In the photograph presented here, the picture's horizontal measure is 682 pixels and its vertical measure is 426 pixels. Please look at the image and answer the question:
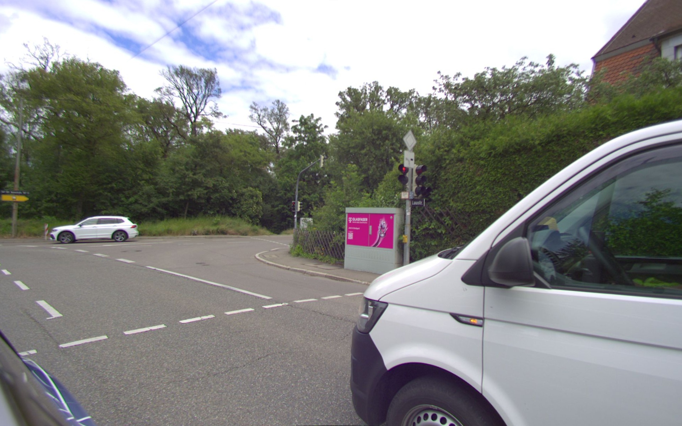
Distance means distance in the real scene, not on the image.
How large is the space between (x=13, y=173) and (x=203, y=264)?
29544mm

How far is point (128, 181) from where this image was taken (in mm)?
30571

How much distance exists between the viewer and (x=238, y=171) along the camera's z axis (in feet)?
122

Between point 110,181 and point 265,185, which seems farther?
point 265,185

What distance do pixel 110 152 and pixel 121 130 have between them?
300cm

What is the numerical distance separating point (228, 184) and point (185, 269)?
905 inches

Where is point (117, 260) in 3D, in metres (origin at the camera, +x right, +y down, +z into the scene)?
(-8.20, 1.77, 13.28)

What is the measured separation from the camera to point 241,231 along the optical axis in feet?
100

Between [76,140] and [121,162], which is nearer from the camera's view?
[76,140]

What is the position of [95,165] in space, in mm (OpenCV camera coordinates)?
(-19605, -3681, 28877)

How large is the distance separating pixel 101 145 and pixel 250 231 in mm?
13600

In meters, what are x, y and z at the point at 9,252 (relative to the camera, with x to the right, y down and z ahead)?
(-15.25, 1.88, 16.58)

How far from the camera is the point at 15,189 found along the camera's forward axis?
88.1 feet

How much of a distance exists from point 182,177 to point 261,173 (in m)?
10.3

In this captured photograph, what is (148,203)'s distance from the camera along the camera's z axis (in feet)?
102

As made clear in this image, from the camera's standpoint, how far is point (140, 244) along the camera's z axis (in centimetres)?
2202

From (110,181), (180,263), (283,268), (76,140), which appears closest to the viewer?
(283,268)

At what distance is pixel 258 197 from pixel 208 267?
22.8 metres

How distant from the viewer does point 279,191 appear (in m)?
39.1

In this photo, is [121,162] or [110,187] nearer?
[110,187]

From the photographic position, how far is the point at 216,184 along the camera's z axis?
106ft

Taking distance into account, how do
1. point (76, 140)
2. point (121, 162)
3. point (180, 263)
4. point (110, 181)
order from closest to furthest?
point (180, 263)
point (76, 140)
point (110, 181)
point (121, 162)

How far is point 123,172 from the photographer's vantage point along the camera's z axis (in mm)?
30771
